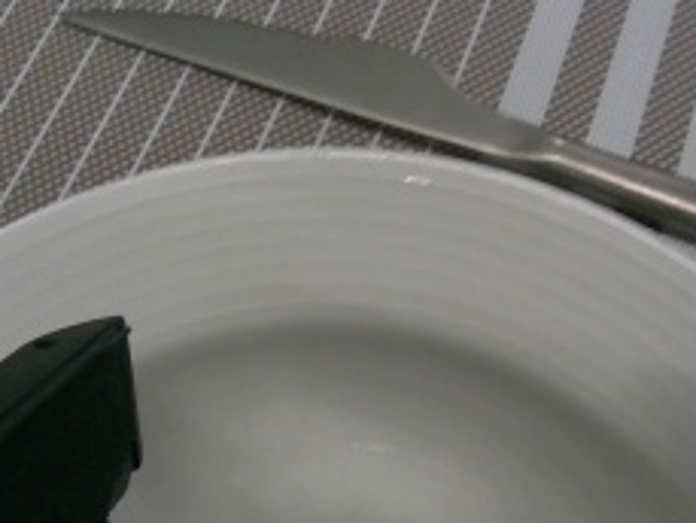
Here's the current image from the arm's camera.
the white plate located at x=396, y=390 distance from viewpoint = 0.123 metres
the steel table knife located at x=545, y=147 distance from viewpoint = 0.153 metres
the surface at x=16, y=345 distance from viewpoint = 0.115 metres
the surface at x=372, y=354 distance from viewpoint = 0.120 metres
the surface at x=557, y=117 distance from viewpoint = 0.158 metres
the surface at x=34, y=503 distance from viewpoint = 0.068 metres
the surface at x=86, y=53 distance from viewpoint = 0.172 metres
